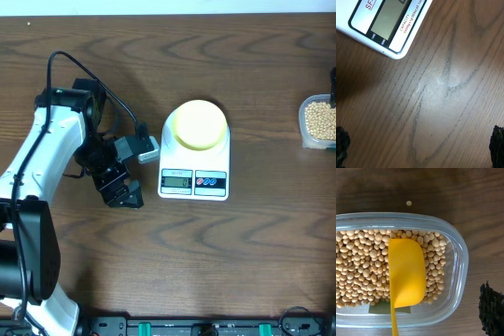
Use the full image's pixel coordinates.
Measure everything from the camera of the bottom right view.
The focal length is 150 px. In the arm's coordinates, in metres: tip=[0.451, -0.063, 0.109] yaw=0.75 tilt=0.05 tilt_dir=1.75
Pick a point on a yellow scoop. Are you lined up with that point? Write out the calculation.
Yellow scoop: at (407, 270)
Where the gripper would land: (397, 274)
Gap right in the picture ~ 0.009 m
Gap up in the picture ~ 0.002 m
Picture right, in the arm's axes = (cos(yaw), sin(yaw)) = (cos(0.75), sin(0.75)) = (0.732, 0.682)
Picture up, in the arm's axes = (-sin(yaw), cos(yaw)) = (-0.682, 0.732)
Move = gap right * picture right + gap up * picture up = 0.009 * (0.732, 0.682) + 0.002 * (-0.682, 0.732) = (0.005, 0.008) m
New position = tip + move = (0.451, -0.063) + (0.005, 0.008) = (0.456, -0.055) m
Length of the move = sqrt(0.005**2 + 0.008**2) = 0.009 m
Lined up (within 0.02 m)? 0.009 < 0.02, so yes
